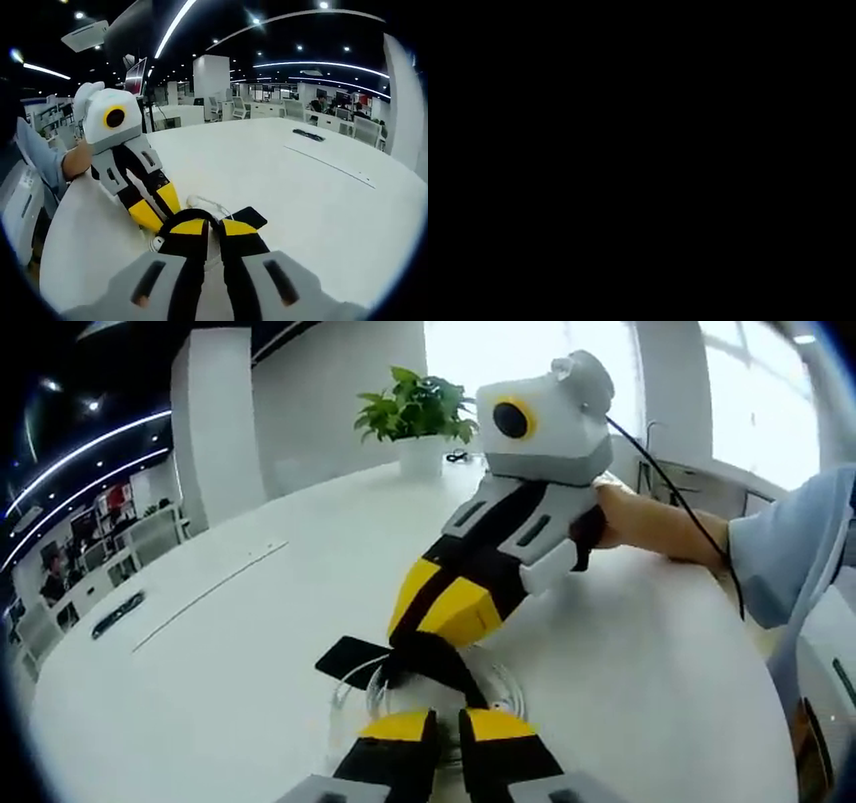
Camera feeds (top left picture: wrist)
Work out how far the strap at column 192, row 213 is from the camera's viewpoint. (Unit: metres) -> 0.138 metres.
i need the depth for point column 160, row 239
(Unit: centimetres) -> 12.8 centimetres.
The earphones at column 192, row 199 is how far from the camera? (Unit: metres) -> 0.204 metres.
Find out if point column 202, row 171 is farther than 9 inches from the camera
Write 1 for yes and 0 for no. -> 1
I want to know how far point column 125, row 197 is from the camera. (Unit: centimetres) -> 12.7 centimetres.
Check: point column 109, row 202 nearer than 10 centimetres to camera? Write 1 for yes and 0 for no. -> 0
